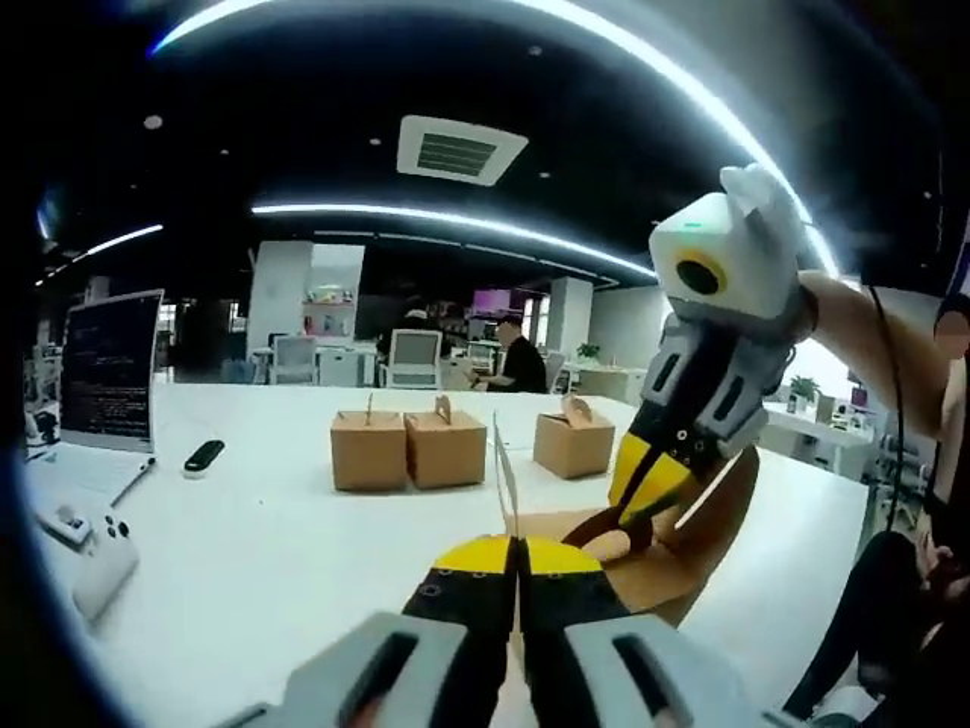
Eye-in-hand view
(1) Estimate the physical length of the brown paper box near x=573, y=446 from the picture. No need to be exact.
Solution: about 14 cm
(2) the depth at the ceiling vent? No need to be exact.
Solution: about 190 cm
